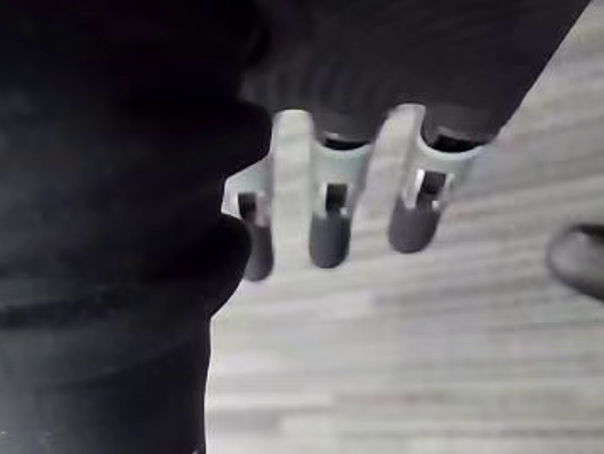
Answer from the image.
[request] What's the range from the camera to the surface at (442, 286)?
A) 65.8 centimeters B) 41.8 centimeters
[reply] A) 65.8 centimeters
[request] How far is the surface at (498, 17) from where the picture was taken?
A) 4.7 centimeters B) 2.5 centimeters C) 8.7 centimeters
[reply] C) 8.7 centimeters
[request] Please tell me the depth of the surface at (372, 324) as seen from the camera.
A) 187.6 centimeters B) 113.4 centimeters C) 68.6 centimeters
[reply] C) 68.6 centimeters
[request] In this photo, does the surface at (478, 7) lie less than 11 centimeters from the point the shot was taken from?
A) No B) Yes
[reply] B) Yes
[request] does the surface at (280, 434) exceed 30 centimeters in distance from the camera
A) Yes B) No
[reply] A) Yes
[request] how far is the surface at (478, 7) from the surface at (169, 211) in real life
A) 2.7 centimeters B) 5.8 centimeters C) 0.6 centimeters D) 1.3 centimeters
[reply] B) 5.8 centimeters
